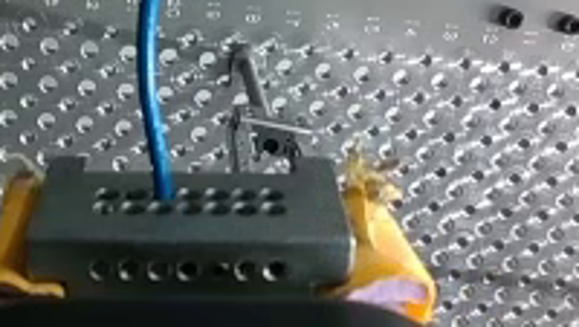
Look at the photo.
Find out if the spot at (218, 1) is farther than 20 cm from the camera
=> yes
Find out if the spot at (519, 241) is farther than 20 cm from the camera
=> yes
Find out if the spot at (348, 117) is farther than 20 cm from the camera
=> yes
